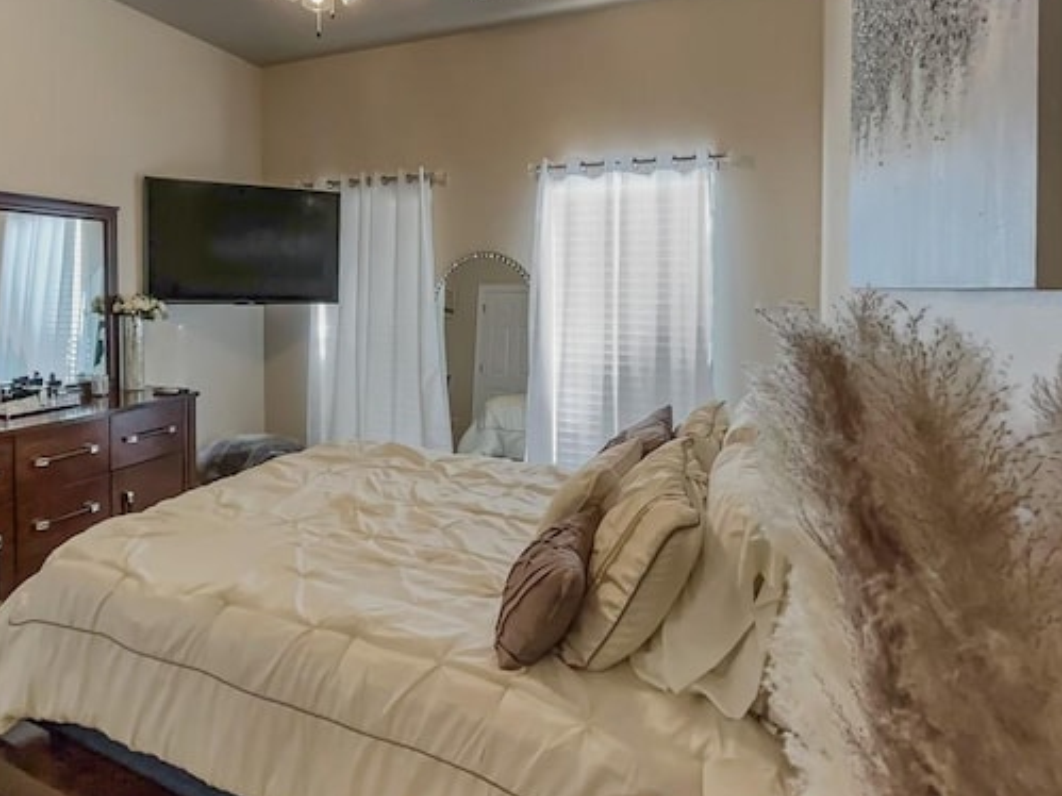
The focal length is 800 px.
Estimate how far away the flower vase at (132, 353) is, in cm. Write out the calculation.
Edges: (131, 315), (133, 392)
Actual span ≈ 38.0 cm
Span in pixels = sqrt((133 - 131)^2 + (392 - 315)^2) = 77 px
Distance from the camera = focal length * actual span / span in pixels = 800 * 38.0 / 77 = 394.8 cm
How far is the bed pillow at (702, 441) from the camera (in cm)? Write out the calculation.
Edges: (677, 427), (709, 472)
Actual span ≈ 16.4 cm
Span in pixels = sqrt((709 - 677)^2 + (472 - 427)^2) = 55 px
Distance from the camera = focal length * actual span / span in pixels = 800 * 16.4 / 55 = 238.5 cm
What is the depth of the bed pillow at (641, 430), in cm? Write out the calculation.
Edges: (603, 451), (672, 408)
Actual span ≈ 26.3 cm
Span in pixels = sqrt((672 - 603)^2 + (451 - 408)^2) = 81 px
Distance from the camera = focal length * actual span / span in pixels = 800 * 26.3 / 81 = 259.8 cm
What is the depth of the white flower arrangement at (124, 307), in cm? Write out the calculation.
Edges: (92, 300), (167, 311)
Actual span ≈ 37.2 cm
Span in pixels = sqrt((167 - 92)^2 + (311 - 300)^2) = 76 px
Distance from the camera = focal length * actual span / span in pixels = 800 * 37.2 / 76 = 391.6 cm
